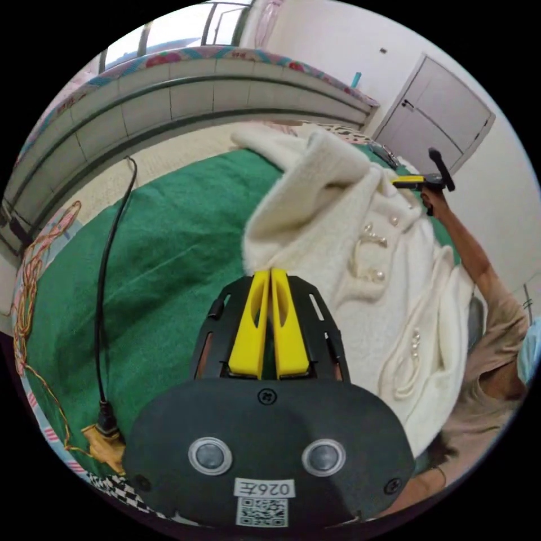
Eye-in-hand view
How far apart, point to point, are the surface at (264,145) and the surface at (401,220), in centimetres? Answer in JSON. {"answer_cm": 30.6}
From where this photo was taken, how far away is the surface at (220,336), in centimetres? Answer in JSON. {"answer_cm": 7.4}
Which is at a greater distance from the camera, the surface at (401,220) or the surface at (234,173)? Answer in JSON. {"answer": "surface at (401,220)"}
Camera-to-surface at (181,242) range, in centimetres? Answer in JSON. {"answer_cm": 15.0}
Which of the surface at (264,145) or the surface at (388,376) is the shorter distance from the camera? Answer in JSON. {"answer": "surface at (388,376)"}
I need the actual distance from the surface at (234,173) to the surface at (181,242), not the on-screen one. [centimetres] Answer in JSON. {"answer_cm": 13.0}
